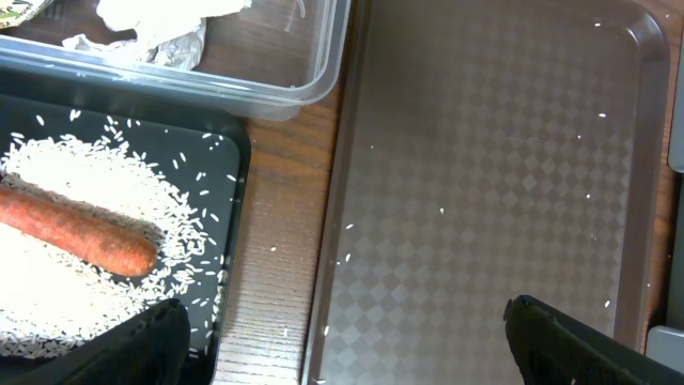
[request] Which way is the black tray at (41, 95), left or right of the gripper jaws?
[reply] left
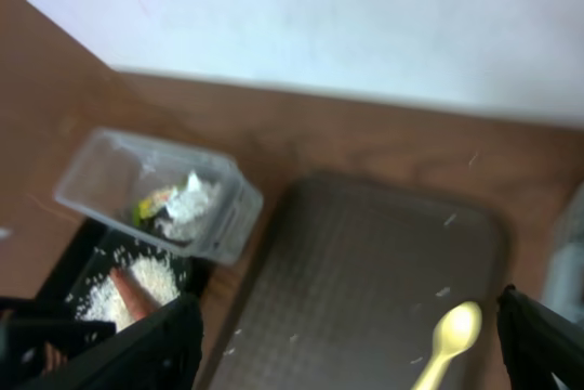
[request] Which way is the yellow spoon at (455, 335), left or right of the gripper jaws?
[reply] right
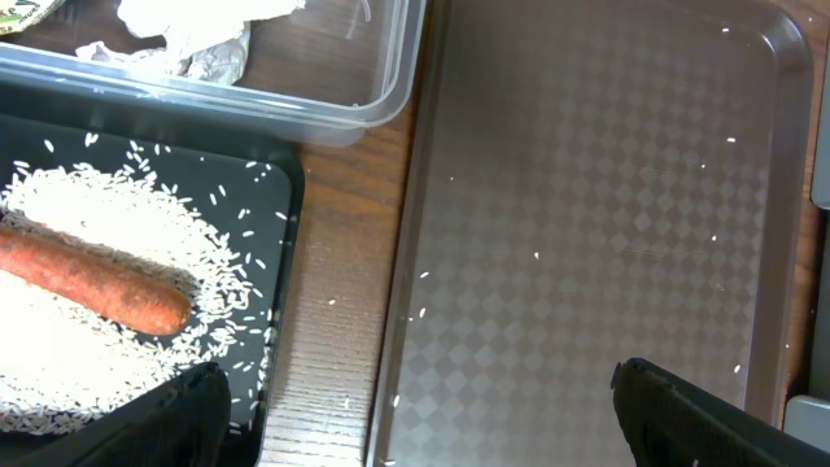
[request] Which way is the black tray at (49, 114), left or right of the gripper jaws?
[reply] left
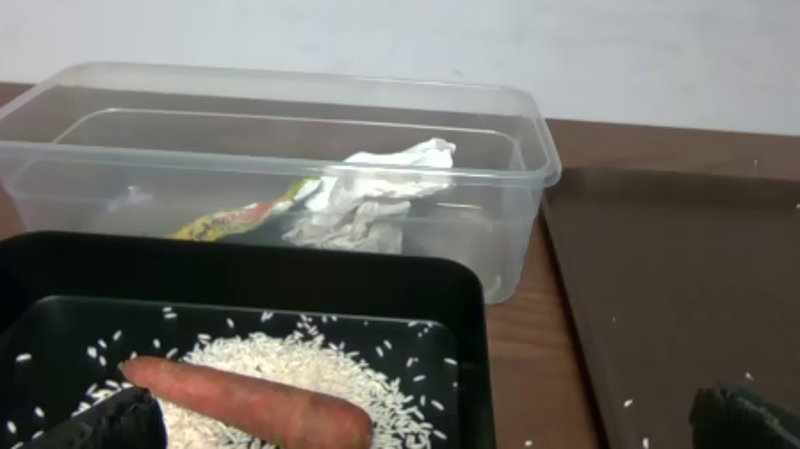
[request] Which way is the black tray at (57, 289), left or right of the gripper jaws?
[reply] left
